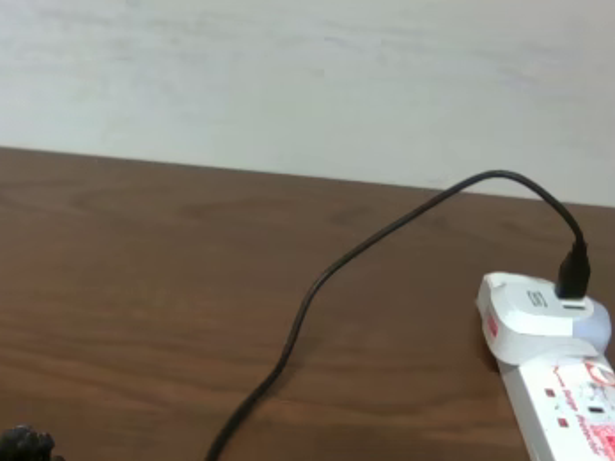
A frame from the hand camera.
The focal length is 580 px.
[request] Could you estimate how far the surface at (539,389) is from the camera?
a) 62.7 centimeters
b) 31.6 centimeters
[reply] b
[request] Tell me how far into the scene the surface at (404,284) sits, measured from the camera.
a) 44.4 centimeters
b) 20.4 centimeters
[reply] a
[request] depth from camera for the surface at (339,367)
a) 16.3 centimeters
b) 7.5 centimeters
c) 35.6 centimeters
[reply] c
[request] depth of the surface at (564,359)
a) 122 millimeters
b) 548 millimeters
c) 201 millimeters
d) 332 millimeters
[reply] d
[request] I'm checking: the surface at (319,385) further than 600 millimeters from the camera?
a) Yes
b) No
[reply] b
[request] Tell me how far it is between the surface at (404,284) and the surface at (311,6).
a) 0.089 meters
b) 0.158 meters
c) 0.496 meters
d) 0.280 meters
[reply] d
